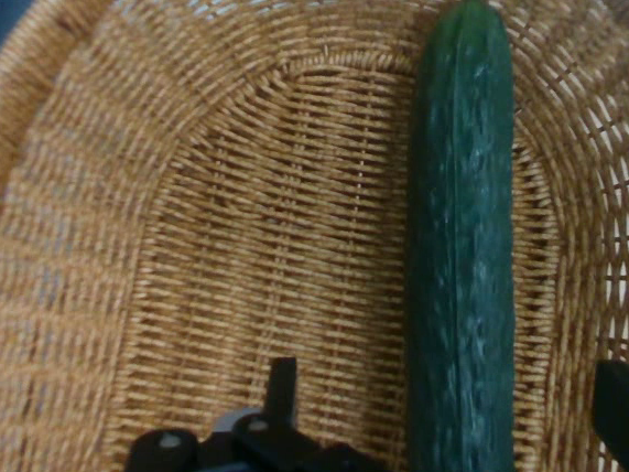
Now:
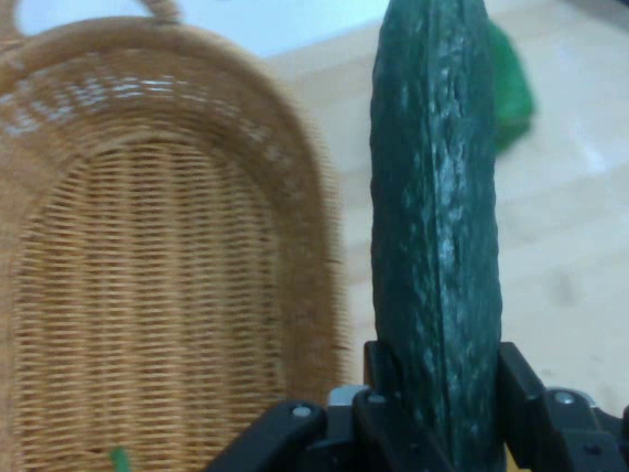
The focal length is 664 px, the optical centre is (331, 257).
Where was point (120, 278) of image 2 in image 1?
[306, 261]
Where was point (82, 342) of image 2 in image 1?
[229, 342]
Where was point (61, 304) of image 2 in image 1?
[210, 278]
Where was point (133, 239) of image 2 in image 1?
[337, 209]
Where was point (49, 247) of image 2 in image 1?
[211, 190]
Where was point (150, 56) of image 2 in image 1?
out of view
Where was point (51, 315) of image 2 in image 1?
[193, 291]
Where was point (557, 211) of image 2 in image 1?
out of view
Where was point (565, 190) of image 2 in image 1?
out of view
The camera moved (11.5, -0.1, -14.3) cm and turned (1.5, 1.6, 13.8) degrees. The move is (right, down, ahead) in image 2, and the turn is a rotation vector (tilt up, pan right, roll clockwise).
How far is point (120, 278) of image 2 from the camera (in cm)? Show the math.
Same point in image 1: (306, 261)
Lens distortion: small
With the camera's turn undone = (306, 261) rotated by (-1.5, -1.6, -13.8) degrees = (291, 286)
Parallax in x = 291 - 120 = 171 px
Pixels from centre = 291 - 331 = -40 px
Depth = (focal length * move right - pixels from centre * move ahead) / parallax = (664 * 11.5 - (-40) * (-14.3)) / 171 = (7636 - 572) / 171 = 7064 / 171 = 41.3 cm
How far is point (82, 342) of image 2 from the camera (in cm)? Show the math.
Same point in image 1: (229, 342)
Lens distortion: small
With the camera's turn undone = (229, 342) rotated by (-1.5, -1.6, -13.8) degrees = (235, 384)
Parallax in x = 235 - 82 = 153 px
Pixels from centre = 235 - 331 = -96 px
Depth = (focal length * move right - pixels from centre * move ahead) / parallax = (664 * 11.5 - (-96) * (-14.3)) / 153 = (7636 - 1372.8) / 153 = 6263.2 / 153 = 40.9 cm
